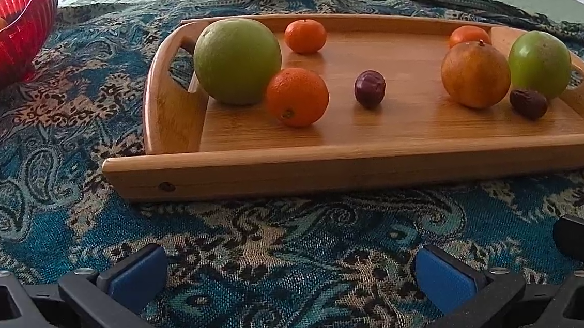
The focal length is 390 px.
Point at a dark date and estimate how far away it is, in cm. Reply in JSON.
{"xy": [370, 90], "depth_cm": 24.4}
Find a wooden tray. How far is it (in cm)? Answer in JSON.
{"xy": [379, 170], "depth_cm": 18.5}
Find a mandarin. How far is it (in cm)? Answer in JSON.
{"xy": [297, 97], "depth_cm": 21.4}
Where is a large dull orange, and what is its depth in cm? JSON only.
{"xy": [476, 75], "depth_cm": 23.3}
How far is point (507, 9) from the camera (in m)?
0.52
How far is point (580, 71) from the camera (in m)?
0.28
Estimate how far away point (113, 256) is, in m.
0.15
